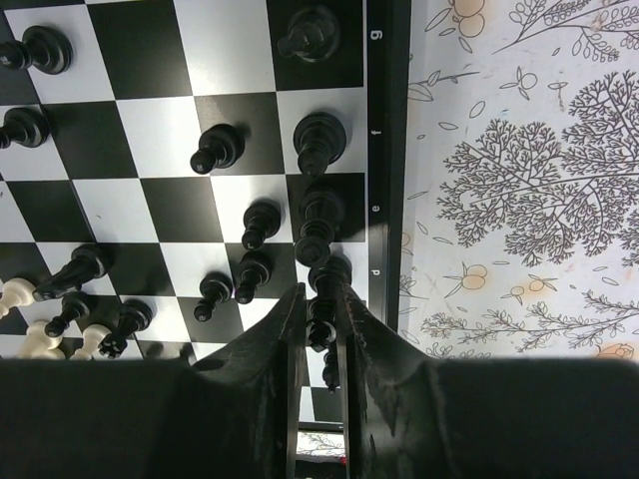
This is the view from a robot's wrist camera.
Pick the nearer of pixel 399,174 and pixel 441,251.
pixel 399,174
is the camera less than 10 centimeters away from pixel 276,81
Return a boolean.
False
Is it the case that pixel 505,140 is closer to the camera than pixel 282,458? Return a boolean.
False
